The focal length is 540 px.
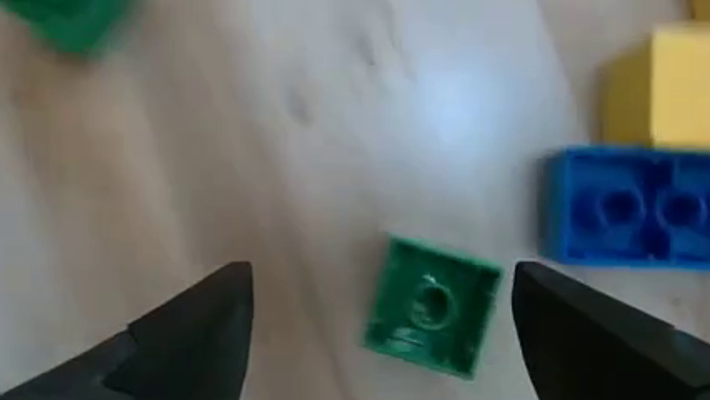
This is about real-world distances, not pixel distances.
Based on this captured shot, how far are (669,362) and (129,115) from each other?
0.511ft

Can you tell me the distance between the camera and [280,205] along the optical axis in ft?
0.54

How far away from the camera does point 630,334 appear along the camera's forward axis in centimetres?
7.5

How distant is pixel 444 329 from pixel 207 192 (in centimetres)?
8.2

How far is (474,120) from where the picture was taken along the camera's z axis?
164 mm

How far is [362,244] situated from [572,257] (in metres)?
0.06

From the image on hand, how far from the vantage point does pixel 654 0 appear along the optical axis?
0.16 meters

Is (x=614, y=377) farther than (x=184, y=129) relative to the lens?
No

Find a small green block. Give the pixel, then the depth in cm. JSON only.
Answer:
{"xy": [432, 305], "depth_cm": 14.5}

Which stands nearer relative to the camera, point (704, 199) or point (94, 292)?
point (704, 199)

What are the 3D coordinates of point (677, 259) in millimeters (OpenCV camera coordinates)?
(82, 15, 141)

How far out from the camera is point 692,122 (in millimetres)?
133

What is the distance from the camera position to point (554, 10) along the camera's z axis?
163 millimetres

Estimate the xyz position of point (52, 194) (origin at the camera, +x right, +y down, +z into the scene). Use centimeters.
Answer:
(-9.7, -0.2, 16.8)

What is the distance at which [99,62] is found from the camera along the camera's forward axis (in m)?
0.17

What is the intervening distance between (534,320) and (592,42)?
0.10 metres

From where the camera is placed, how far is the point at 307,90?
16.5cm

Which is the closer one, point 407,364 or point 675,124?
point 675,124
